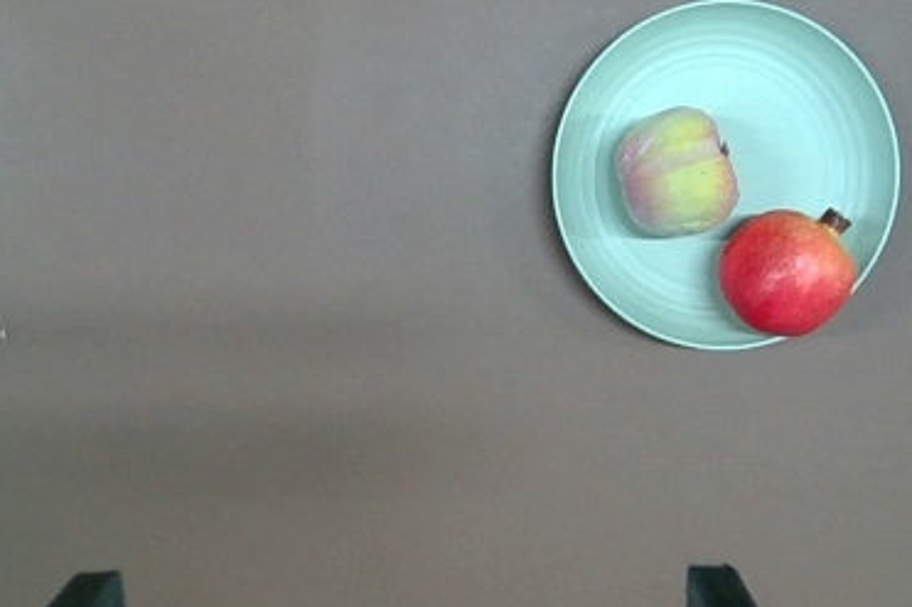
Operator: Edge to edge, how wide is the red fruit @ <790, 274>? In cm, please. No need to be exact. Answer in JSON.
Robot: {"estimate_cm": 8}
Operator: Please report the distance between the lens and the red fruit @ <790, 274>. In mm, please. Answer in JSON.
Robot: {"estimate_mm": 571}
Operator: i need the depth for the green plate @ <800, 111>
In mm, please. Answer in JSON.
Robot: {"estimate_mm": 630}
